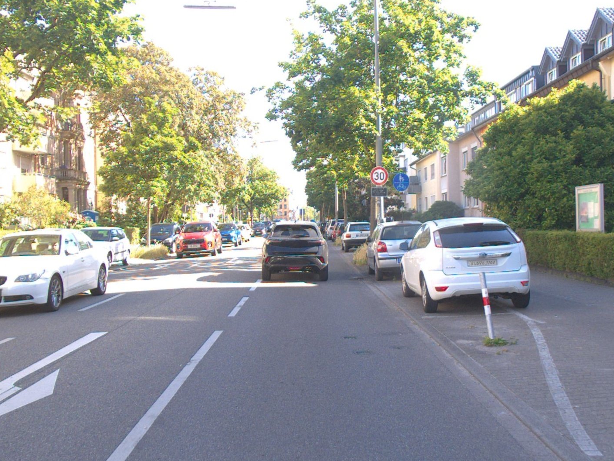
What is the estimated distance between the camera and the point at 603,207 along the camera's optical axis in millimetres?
19319

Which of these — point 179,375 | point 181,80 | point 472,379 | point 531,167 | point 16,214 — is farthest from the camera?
point 181,80

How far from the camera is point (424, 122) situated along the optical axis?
24.9 m

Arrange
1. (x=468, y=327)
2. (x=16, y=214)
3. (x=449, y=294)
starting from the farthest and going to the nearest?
(x=16, y=214) → (x=449, y=294) → (x=468, y=327)

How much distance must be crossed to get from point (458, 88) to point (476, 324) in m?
15.3

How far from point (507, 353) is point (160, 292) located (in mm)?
9802

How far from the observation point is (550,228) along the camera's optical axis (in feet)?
60.8

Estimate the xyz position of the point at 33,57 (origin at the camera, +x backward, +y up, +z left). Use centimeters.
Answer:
(-1959, 452, 748)

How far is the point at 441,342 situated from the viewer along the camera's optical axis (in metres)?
8.69

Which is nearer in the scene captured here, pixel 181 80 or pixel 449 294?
pixel 449 294

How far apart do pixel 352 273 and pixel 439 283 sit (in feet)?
33.2

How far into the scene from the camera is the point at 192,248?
33086 mm

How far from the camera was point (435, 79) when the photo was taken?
78.1 ft

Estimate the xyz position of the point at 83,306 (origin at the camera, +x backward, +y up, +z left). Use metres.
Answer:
(-13.74, -1.39, 4.28)

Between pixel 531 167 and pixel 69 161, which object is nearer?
pixel 531 167

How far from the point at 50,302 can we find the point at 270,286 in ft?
18.0

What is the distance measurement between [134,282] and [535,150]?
465 inches

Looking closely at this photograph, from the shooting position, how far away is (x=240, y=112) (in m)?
60.3

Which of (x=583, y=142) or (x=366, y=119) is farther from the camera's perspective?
(x=366, y=119)

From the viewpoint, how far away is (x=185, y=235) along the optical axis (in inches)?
1332

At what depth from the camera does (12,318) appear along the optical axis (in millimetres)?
12665

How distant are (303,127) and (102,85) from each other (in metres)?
6.22

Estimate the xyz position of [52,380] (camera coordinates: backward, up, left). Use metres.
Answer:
(-7.11, -1.41, 2.51)
